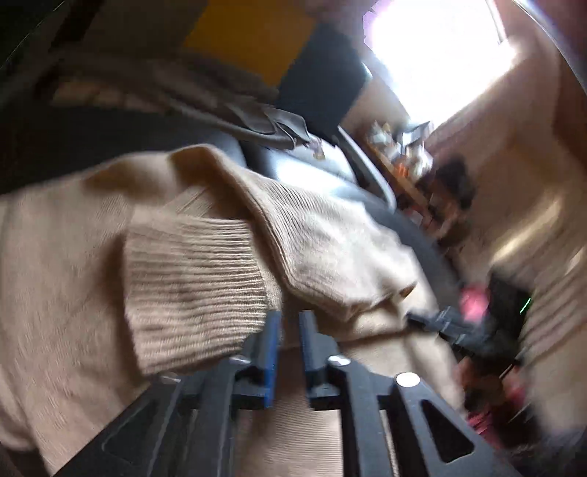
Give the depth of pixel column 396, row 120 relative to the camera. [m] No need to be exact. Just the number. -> 1.24
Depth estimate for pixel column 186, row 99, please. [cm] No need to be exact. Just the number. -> 41
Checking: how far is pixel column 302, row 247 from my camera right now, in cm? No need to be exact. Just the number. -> 19
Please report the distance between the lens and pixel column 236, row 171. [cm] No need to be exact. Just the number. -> 19
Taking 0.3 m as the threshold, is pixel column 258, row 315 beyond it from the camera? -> No.
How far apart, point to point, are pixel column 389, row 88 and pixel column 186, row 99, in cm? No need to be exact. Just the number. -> 126
